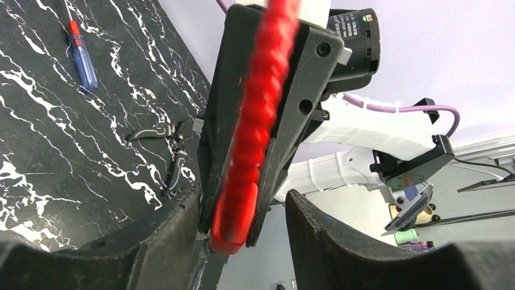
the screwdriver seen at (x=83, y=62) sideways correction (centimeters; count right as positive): -23.5
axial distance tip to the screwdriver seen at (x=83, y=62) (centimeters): 28.7
